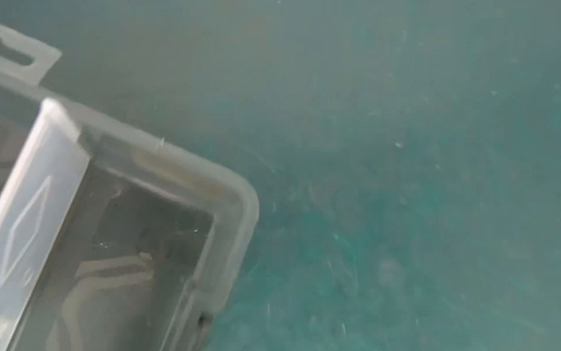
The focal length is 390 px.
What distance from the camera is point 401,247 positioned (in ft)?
0.576

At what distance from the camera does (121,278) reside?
5.65 inches

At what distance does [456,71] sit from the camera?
19.7 cm

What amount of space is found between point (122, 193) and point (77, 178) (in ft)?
0.060

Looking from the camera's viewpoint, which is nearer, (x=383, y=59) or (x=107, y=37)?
(x=107, y=37)

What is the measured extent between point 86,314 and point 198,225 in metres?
0.055

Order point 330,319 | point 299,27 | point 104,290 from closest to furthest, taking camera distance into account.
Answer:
point 104,290 → point 330,319 → point 299,27

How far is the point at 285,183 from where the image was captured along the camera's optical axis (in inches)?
6.61

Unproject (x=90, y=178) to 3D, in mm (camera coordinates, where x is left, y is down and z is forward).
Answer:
(78, 1, 149)

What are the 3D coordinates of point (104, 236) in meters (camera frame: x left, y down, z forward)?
(0.071, 0.023, 0.145)

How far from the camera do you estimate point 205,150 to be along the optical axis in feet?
0.531

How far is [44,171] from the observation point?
10.6 cm

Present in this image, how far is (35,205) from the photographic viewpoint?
0.108 m

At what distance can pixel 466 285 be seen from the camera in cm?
17.9

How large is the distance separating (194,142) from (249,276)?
0.188 feet

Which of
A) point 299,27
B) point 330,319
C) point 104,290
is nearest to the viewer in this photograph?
point 104,290

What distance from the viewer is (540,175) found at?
19.8cm

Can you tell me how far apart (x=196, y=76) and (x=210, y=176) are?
0.136ft

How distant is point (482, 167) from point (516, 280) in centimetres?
4.7

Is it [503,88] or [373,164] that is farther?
[503,88]

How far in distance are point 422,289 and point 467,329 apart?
0.078 feet

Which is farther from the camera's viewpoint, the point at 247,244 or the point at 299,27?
the point at 299,27

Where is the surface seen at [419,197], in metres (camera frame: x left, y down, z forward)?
(-0.057, 0.010, 0.182)
